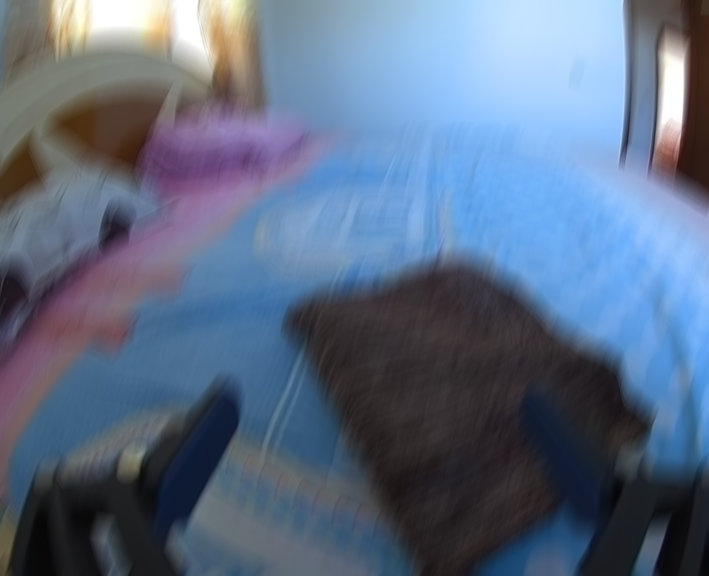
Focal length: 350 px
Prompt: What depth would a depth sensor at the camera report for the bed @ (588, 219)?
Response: 53.8 cm, roughly.

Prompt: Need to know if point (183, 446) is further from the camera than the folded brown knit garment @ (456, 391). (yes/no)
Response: no

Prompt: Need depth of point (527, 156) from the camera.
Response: The camera is 100.2 cm from point (527, 156).

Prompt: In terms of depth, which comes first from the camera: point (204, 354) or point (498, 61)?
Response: Point (204, 354) is closer to the camera.

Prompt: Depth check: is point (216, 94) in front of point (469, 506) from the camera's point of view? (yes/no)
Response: no

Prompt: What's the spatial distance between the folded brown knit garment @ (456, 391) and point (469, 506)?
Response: Estimated: 8.4 cm.

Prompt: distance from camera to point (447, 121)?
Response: Maybe 207.5 cm.

